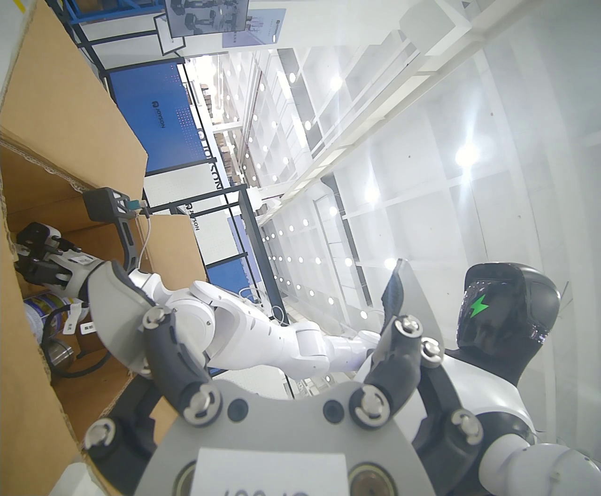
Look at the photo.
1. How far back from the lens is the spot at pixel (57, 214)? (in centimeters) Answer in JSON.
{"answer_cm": 34.6}
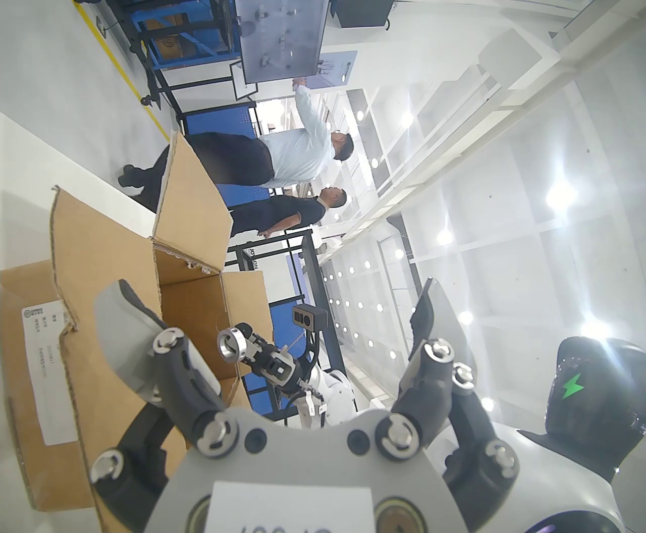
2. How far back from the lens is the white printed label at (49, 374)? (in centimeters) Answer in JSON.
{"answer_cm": 23.5}
